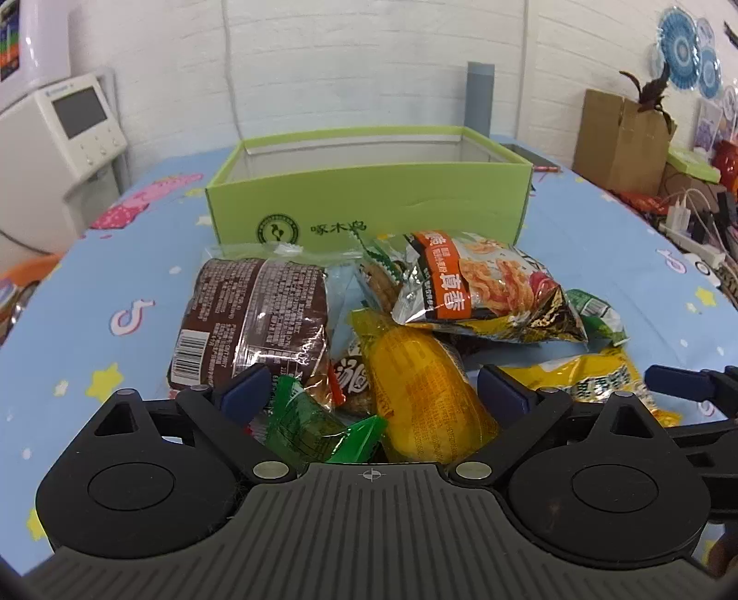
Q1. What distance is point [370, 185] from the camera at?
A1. 26.5 cm

